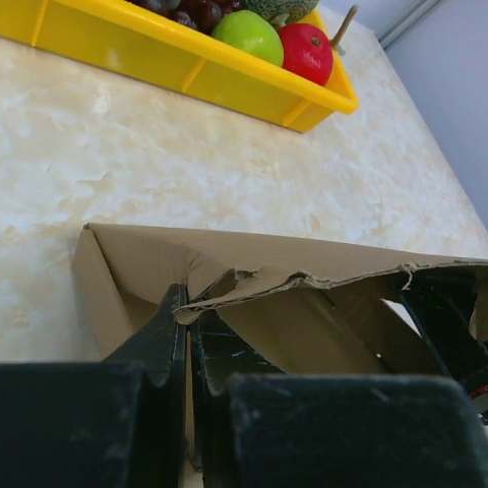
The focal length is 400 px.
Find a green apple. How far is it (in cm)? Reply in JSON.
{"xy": [241, 29], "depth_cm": 33.6}
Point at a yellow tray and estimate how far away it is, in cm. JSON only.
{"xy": [117, 36], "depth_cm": 28.2}
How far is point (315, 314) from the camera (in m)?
0.288
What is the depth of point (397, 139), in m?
0.587
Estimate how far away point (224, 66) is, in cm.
32.4
